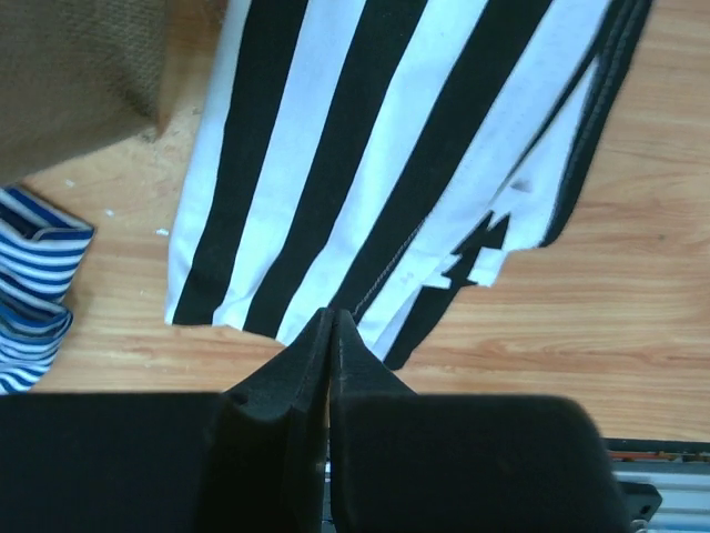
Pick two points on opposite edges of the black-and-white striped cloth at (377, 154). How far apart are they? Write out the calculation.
True span: about 16.5 cm
Edge pixels: (202, 120), (578, 194)
Apparent span = sqrt((578 - 202)^2 + (194 - 120)^2) = 383 px
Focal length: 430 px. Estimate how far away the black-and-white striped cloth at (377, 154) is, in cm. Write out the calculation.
Depth = focal length * true span / apparent span = 430 * 16.5 / 383 = 18.5 cm
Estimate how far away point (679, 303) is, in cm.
23.9
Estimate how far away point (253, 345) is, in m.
0.252
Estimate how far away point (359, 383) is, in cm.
8.4
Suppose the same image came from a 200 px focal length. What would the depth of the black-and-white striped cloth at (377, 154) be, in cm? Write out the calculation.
Depth = focal length * true span / apparent span = 200 * 16.5 / 383 = 8.6 cm
